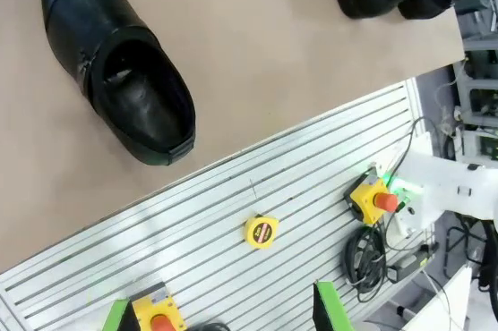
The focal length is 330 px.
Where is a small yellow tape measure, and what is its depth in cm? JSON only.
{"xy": [261, 228], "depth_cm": 60.2}
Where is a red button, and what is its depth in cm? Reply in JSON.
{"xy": [161, 326], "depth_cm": 51.6}
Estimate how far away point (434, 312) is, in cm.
74.2
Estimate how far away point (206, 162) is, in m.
0.41
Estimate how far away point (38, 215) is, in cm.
34.4
